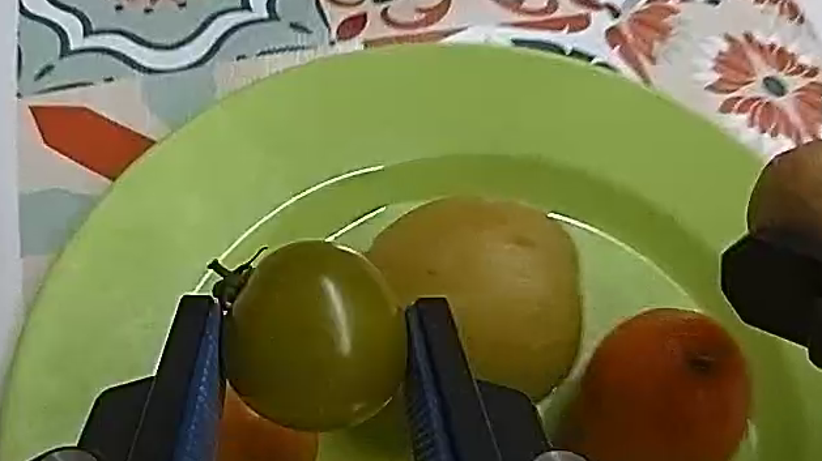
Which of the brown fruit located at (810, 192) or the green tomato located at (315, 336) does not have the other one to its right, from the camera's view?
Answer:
The brown fruit
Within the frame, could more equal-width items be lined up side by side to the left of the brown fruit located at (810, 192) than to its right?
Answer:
Yes
